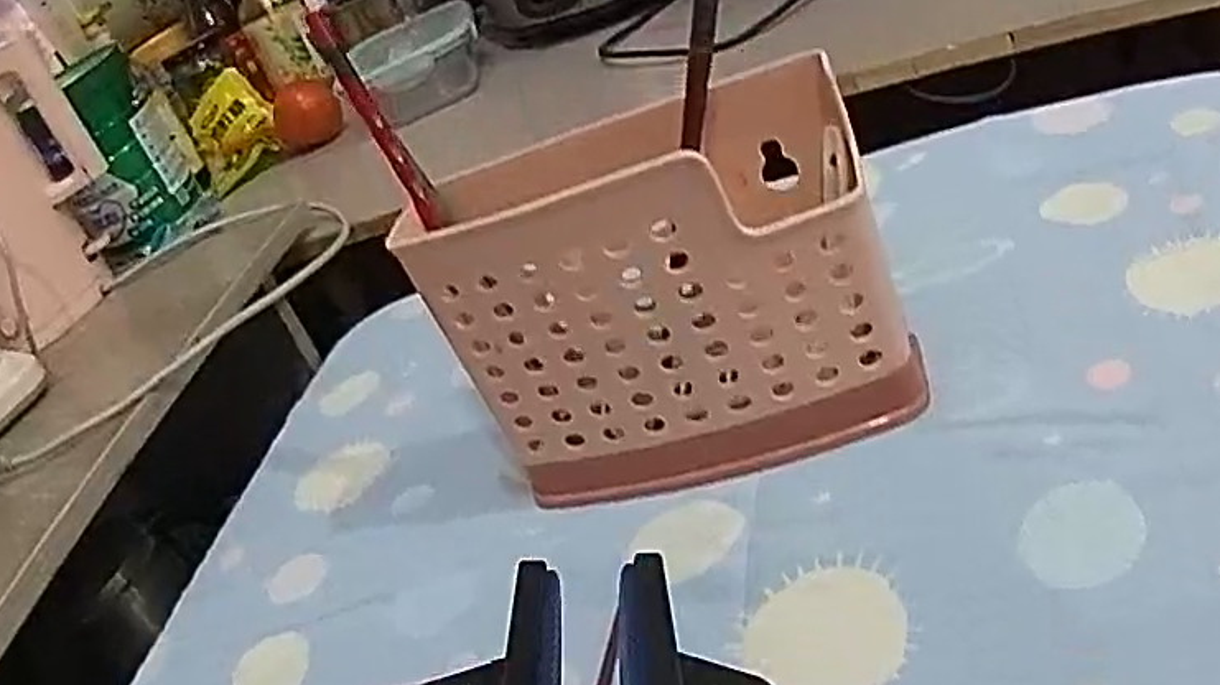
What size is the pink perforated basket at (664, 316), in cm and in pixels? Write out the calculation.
Physical size ~ 17.9 cm
Edge pixels: (466, 370), (877, 229)
Size in pixels = sqrt((877 - 466)**2 + (370 - 229)**2) = 435 px
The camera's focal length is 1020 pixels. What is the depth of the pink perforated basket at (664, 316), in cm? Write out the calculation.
Depth = focal length * physical size / size in pixels = 1020 * 17.9 / 435 = 42.0 cm
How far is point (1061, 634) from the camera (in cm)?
29.5
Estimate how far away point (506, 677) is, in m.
0.097
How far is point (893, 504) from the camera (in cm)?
37.4
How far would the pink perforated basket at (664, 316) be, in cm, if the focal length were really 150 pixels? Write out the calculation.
Depth = focal length * physical size / size in pixels = 150 * 17.9 / 435 = 6.2 cm
